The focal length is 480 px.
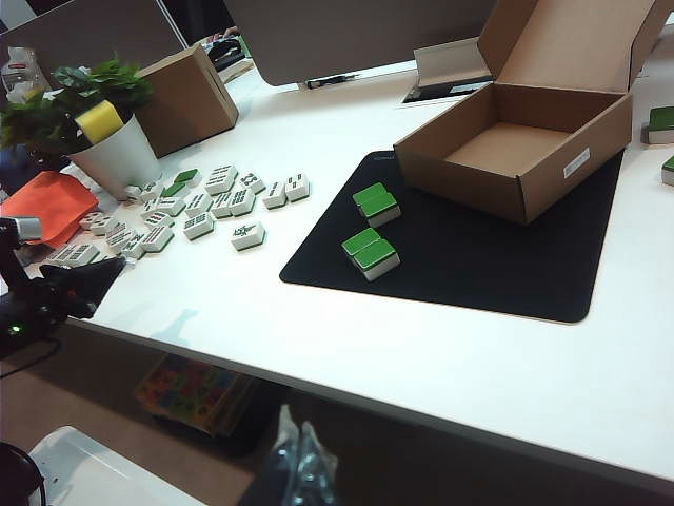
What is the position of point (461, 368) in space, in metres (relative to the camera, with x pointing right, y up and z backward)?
(0.106, -0.104, -0.428)

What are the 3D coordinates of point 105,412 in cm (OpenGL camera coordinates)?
(-85.0, -57.8, -172.5)

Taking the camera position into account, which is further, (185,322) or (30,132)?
(30,132)

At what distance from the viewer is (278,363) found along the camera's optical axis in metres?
0.52

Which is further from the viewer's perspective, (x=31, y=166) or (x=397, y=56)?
(x=31, y=166)

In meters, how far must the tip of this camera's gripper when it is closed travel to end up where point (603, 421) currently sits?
0.34

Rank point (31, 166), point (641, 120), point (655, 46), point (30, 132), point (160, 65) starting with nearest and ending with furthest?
point (641, 120)
point (655, 46)
point (30, 132)
point (160, 65)
point (31, 166)

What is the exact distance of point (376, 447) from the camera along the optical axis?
128.0cm

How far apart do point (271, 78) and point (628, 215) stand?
896 mm

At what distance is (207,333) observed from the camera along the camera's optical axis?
59.7cm

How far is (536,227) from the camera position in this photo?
0.52 metres

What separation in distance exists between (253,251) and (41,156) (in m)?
0.61

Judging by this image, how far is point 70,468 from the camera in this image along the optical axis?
0.54m

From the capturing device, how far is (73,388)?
1901 mm

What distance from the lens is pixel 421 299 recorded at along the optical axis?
19.84 inches

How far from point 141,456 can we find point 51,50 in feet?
4.06

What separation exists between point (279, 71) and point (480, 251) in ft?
2.61

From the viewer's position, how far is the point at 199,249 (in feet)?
2.49

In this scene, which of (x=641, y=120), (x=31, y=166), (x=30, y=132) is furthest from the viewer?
(x=31, y=166)

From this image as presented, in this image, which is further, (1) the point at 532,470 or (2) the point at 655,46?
(1) the point at 532,470

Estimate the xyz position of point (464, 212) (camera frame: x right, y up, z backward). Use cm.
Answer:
(14.8, 4.7, -58.0)

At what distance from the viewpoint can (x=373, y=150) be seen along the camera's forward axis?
78.7 centimetres

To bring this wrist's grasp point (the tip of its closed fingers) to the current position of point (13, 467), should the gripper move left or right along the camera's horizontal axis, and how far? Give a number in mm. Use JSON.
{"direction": "left", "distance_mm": 330}

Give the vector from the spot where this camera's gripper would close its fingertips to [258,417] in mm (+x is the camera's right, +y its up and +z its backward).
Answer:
(-245, -464, -1349)

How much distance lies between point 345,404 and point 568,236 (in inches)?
11.11

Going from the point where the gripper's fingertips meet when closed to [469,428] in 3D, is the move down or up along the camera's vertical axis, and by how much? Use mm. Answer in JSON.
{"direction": "down", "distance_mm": 106}

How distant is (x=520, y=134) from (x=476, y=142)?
5.9cm
